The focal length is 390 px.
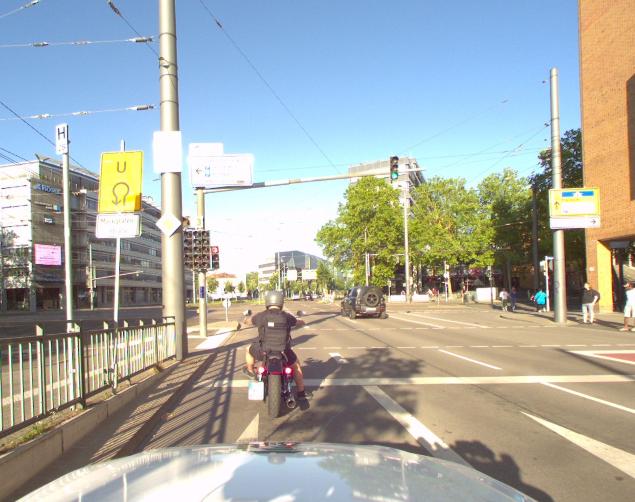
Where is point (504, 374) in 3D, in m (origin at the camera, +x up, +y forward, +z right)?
(-2.28, 7.61, 3.38)

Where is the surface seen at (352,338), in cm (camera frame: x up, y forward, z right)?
(-295, 1331, 110)

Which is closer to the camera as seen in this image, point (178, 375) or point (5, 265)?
point (178, 375)

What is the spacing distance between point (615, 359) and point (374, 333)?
724 cm

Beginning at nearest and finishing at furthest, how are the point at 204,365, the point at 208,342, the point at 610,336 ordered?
the point at 204,365, the point at 208,342, the point at 610,336

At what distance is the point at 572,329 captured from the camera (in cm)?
1678

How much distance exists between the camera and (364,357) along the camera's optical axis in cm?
938

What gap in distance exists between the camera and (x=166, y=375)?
641 cm

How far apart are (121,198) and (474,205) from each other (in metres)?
63.8

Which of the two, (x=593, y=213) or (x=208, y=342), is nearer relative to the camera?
(x=208, y=342)

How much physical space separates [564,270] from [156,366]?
265 ft

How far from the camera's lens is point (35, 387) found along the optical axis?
3.00 meters

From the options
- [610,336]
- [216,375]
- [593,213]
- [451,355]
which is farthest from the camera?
[593,213]

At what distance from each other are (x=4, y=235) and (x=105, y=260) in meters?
17.4

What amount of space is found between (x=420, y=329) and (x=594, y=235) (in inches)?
511

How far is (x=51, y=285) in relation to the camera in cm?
6145

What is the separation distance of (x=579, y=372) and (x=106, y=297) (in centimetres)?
8007

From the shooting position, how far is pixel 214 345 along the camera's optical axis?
10999mm

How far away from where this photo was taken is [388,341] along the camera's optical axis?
489 inches

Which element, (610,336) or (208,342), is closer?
(208,342)

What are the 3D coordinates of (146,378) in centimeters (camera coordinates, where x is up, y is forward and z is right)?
(-195, 565, -267)

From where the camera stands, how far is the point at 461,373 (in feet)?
24.9

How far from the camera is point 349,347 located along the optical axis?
11183 millimetres
